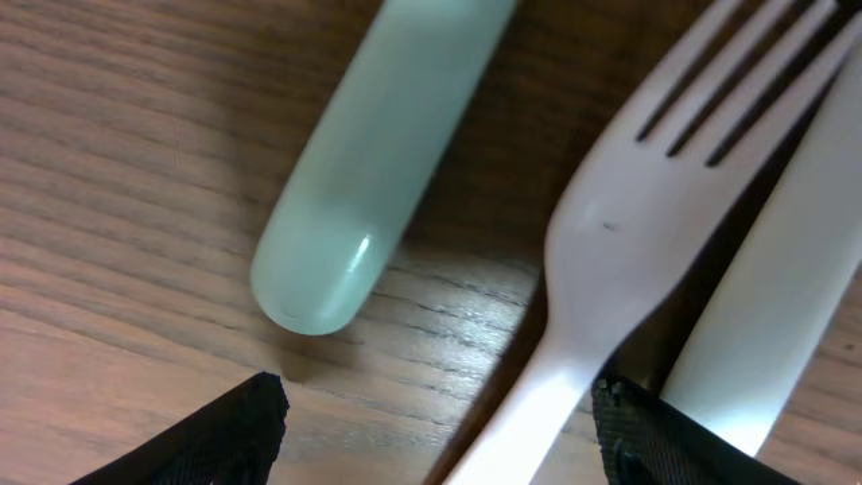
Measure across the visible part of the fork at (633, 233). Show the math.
Physical size ≈ 2.6 cm
Opposite edges: (568, 185), (684, 272)
Apparent size = √((684 - 568)² + (272 - 185)²) = 145 px
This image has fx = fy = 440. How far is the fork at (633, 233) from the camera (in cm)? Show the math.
Distance from the camera = focal length × physical size / apparent size = 440 × 2.6 / 145 = 7.9 cm
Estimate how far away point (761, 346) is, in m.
0.079
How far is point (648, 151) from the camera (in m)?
0.072
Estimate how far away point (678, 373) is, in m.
0.086
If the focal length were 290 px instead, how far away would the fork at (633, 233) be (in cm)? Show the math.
Distance from the camera = focal length × physical size / apparent size = 290 × 2.6 / 145 = 5.2 cm
